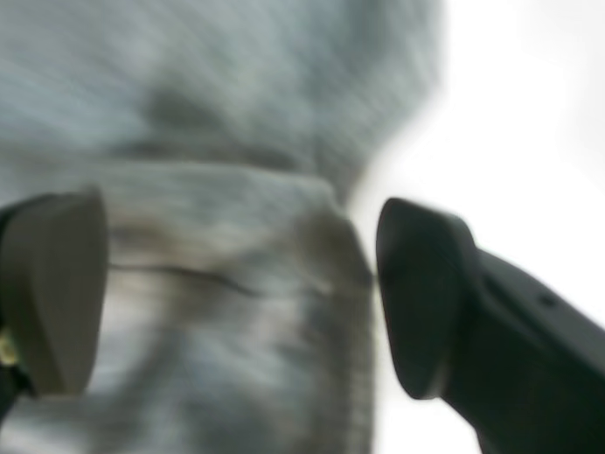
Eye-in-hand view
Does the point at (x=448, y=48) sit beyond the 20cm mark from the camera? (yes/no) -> No.
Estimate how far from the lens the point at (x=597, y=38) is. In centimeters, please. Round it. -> 13cm.
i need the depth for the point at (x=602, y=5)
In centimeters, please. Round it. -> 13cm.
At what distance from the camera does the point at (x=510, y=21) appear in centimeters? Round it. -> 14cm.
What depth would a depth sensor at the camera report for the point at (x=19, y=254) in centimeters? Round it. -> 7cm.
